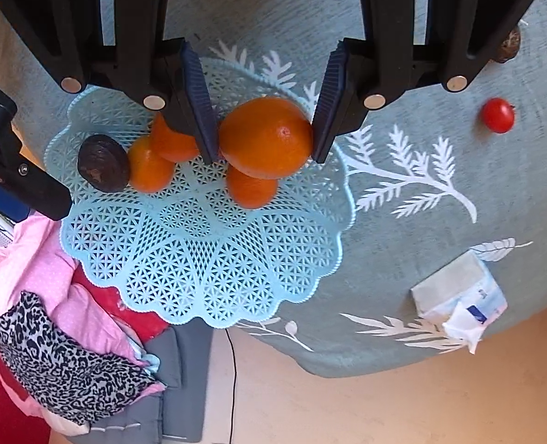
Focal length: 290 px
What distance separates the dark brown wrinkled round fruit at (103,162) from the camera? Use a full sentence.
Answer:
Along the camera's viewing axis, the dark brown wrinkled round fruit at (103,162) is 154 mm out.
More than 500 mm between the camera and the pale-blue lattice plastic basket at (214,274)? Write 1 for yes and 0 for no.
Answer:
0
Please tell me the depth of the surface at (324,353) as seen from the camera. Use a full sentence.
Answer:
The distance between the lens and the surface at (324,353) is 423 mm.
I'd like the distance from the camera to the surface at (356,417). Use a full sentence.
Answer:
The distance from the camera to the surface at (356,417) comes out to 871 mm.
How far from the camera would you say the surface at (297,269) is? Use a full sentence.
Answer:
From the lens, the surface at (297,269) is about 229 mm away.
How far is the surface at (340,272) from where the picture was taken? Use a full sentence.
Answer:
In this image, the depth of the surface at (340,272) is roughly 291 mm.
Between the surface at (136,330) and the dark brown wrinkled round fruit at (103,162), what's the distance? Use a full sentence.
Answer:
As the crow flies, the surface at (136,330) to the dark brown wrinkled round fruit at (103,162) is 1304 mm.
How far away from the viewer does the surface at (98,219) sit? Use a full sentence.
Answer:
Relative to the camera, the surface at (98,219) sits at a depth of 203 mm.
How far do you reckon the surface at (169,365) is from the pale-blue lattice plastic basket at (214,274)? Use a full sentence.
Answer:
The straight-line distance between the surface at (169,365) and the pale-blue lattice plastic basket at (214,274) is 1252 mm.
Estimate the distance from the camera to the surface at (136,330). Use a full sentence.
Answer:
The z-distance from the camera to the surface at (136,330) is 1192 mm.
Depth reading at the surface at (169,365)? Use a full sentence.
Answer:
The depth of the surface at (169,365) is 1214 mm.
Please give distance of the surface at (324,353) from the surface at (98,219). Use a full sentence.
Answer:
The Euclidean distance from the surface at (324,353) to the surface at (98,219) measures 384 mm.
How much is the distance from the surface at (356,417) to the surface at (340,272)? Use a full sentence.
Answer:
In the real scene, the surface at (356,417) and the surface at (340,272) are separated by 937 mm, point to point.
